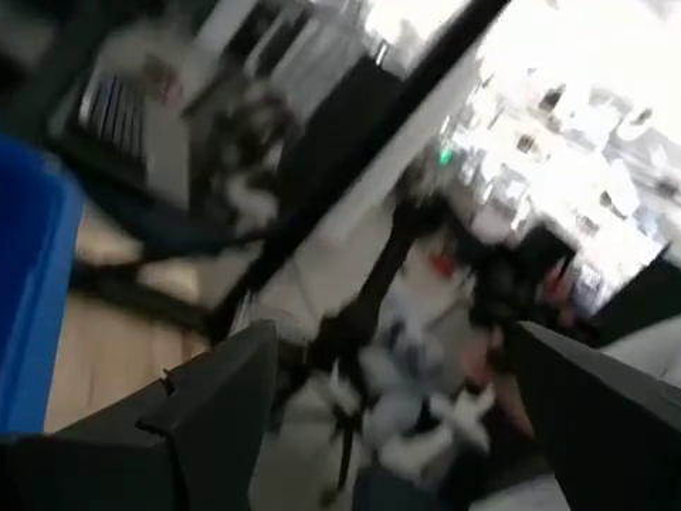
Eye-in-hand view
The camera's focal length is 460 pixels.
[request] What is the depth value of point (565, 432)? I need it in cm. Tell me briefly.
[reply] Estimated at 8.2 centimetres.
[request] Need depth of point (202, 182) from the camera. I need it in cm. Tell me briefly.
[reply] Its depth is about 189.4 centimetres.
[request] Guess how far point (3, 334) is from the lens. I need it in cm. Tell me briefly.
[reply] I'd say 31.9 centimetres.
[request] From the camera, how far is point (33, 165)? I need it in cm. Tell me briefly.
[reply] I'd say 42.6 centimetres.
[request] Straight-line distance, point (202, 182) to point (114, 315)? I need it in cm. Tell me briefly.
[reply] ~132.9 centimetres
